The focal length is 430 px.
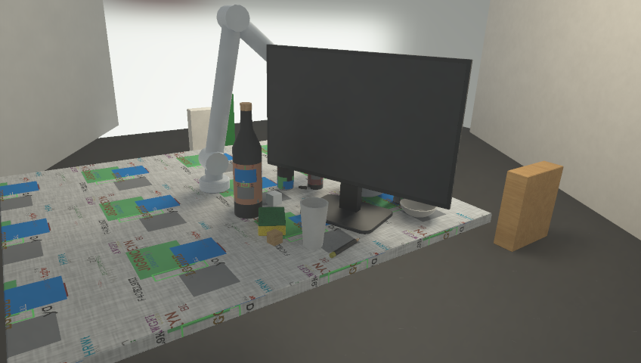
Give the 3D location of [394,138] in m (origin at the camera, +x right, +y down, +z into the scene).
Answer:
(0.181, -0.106, 1.058)

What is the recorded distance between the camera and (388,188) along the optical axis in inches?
43.60

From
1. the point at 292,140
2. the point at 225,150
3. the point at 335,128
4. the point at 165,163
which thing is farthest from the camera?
the point at 225,150

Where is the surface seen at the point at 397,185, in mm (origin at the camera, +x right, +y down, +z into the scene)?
(192, 10, 1091)

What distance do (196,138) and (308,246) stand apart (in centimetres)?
190.3

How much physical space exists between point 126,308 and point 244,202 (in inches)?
16.59

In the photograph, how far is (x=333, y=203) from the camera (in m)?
1.25

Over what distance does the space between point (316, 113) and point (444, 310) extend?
1.46m

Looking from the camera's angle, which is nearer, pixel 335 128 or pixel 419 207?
pixel 335 128

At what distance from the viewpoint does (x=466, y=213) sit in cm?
123.8

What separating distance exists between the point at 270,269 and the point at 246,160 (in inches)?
12.12

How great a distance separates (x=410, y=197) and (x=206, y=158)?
60.1cm

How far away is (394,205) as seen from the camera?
127.7 cm

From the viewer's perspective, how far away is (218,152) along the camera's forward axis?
1.28 m

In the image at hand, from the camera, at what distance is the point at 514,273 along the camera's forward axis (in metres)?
2.54

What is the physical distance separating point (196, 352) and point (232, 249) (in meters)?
1.08

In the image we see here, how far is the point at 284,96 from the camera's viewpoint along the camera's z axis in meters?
1.21

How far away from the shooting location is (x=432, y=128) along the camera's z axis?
100.0cm

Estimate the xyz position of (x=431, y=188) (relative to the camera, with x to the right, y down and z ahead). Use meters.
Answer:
(0.266, 0.017, 1.043)

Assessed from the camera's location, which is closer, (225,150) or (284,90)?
(284,90)

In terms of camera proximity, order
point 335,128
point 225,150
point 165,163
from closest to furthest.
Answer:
point 335,128 < point 165,163 < point 225,150

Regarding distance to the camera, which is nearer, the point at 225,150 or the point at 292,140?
the point at 292,140

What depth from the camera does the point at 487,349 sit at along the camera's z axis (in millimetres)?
1929
